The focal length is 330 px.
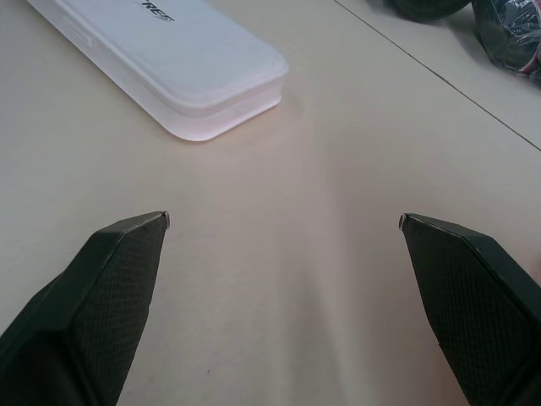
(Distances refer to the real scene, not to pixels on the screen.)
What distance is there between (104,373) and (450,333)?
0.073 meters

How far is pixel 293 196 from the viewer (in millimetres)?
181

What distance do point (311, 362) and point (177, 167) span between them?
0.373ft

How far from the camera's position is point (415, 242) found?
0.302 feet

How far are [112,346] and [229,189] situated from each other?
0.115m

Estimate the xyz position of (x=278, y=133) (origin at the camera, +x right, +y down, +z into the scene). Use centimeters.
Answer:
(0.8, -4.4, 21.1)

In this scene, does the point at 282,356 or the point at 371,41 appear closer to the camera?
the point at 282,356

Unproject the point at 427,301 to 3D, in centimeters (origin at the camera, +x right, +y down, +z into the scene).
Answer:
(4.1, 2.5, 8.4)

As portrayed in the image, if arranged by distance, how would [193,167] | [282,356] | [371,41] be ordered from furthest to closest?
[371,41] > [193,167] > [282,356]

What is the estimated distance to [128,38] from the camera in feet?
0.584

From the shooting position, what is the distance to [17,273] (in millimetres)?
123

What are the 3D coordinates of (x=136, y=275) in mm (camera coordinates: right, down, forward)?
(-30, 17, 77)

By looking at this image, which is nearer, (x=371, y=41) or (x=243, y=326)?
(x=243, y=326)

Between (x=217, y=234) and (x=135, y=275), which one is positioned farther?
(x=217, y=234)

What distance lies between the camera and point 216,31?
202mm

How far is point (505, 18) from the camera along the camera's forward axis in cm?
33.5

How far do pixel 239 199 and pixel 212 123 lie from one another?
0.148 feet

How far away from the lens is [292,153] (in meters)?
0.202

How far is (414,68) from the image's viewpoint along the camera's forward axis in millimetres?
308

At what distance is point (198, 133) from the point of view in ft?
0.593

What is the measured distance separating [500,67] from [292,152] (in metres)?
0.299

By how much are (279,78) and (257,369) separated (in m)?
0.156

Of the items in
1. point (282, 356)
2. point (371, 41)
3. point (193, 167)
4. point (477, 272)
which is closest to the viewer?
point (477, 272)
